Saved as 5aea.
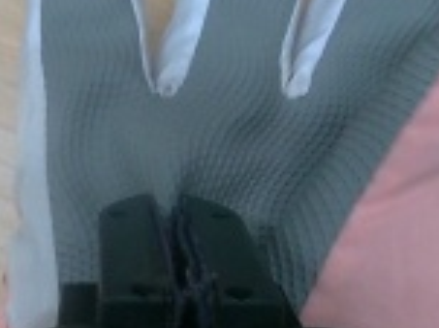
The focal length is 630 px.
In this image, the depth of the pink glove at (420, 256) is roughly 4.8 inches.
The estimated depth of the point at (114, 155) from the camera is 4.6 inches.
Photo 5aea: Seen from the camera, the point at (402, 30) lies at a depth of 6.4 inches.
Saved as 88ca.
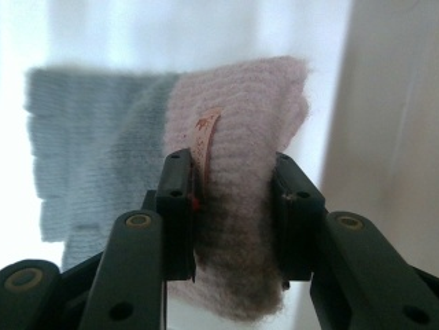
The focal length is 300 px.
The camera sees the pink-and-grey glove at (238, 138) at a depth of 3.5 inches.
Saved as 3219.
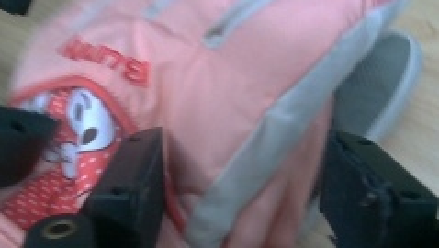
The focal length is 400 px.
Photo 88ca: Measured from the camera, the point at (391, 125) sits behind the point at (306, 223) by 2.1 inches.
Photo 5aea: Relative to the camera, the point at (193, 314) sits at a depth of 3.3 inches.
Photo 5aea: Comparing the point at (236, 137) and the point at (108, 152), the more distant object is the point at (236, 137).
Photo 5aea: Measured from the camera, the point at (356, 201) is 5.0 inches away.
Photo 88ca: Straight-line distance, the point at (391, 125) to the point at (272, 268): 3.4 inches.
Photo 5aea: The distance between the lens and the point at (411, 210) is 5.0 inches.
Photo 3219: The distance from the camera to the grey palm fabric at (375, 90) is 5.9 inches.
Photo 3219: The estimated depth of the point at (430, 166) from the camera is 6.4 inches.
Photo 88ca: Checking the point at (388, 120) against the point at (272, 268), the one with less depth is the point at (272, 268).
